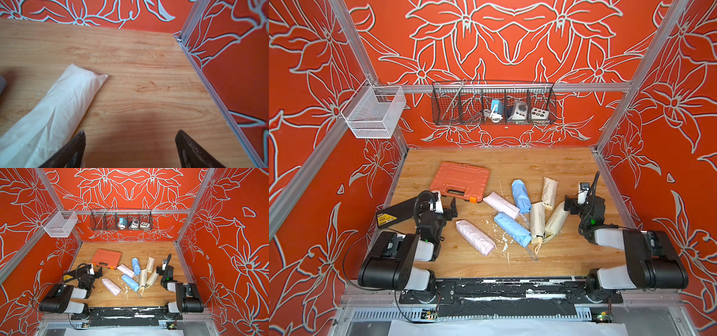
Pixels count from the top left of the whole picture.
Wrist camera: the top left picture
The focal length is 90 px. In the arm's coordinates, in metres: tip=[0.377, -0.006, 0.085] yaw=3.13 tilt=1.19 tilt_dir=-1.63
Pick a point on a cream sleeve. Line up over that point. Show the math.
Cream sleeve: at (55, 110)
Going straight down, the gripper lands at: (126, 148)
Offset right in the image ≈ -0.102 m
Offset up in the image ≈ 0.031 m
Image right, in the arm's axes = (cos(yaw), sin(yaw)) = (cos(3.13), sin(3.13)) = (-1.000, 0.012)
Image up, in the arm's axes = (-sin(yaw), cos(yaw)) = (-0.012, -1.000)
Move = offset right * image right + offset up * image up = -0.102 * (-1.000, 0.012) + 0.031 * (-0.012, -1.000) = (0.102, -0.032) m
Target = tip + move = (0.377, -0.006) + (0.102, -0.032) = (0.479, -0.038) m
Distance to move = sqrt(0.102^2 + (-0.032)^2) = 0.107 m
Lined up already (within 0.02 m)? 0.107 >= 0.02, so no
